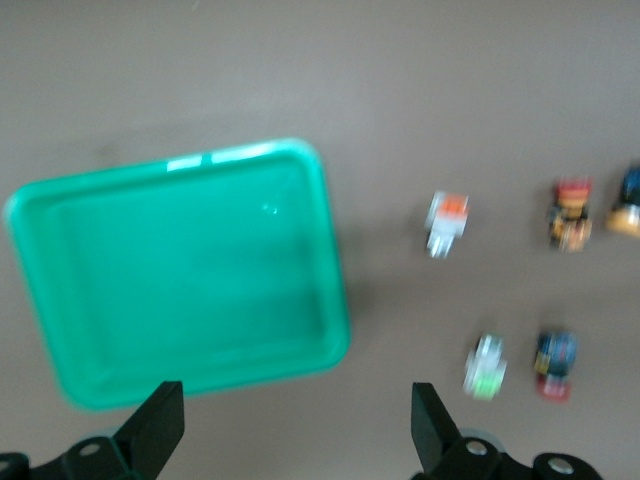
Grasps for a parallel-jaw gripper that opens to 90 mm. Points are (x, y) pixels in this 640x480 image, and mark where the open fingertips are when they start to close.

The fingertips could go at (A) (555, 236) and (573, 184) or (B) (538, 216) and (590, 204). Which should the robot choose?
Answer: B

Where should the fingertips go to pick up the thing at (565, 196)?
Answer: [[541, 207], [596, 227]]

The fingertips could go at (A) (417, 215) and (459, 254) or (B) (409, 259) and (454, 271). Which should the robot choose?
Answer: A

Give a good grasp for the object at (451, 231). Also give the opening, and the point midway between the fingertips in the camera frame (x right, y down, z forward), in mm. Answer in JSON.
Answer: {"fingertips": [[421, 223], [466, 235]], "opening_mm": 58, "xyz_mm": [143, -18, 458]}

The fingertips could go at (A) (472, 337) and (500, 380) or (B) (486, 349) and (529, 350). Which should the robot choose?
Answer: A

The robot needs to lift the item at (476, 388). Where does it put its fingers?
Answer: [[462, 360], [504, 365]]

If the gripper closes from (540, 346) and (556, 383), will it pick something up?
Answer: No

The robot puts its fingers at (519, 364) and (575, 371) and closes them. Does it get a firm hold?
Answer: Yes

